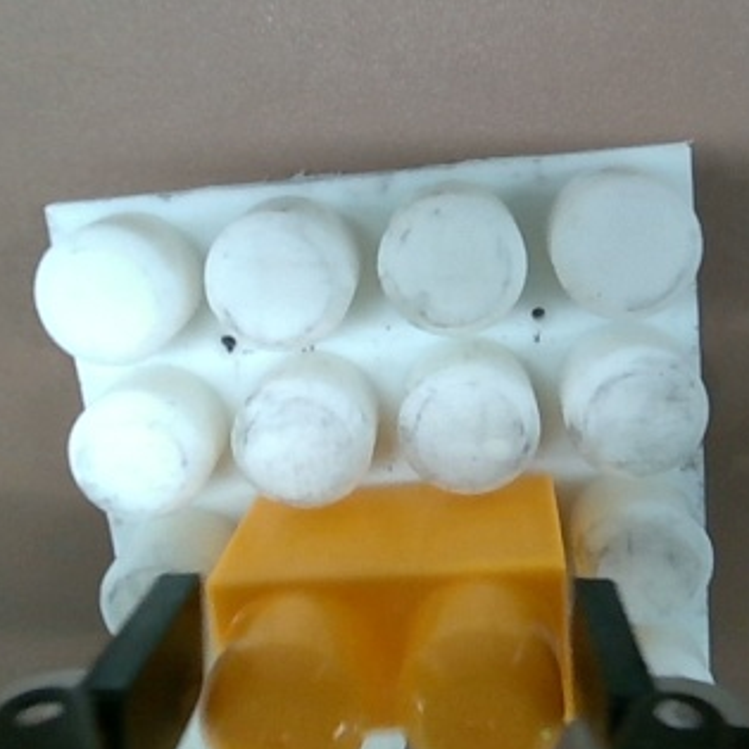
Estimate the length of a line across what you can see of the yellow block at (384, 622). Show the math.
Real size ≈ 4.7 cm
Endpoints: (378, 488), (390, 731)
Apparent size = √((390 - 378)² + (731 - 488)²) = 243 px
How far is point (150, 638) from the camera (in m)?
0.13
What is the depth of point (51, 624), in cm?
21.1
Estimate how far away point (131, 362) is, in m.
0.18
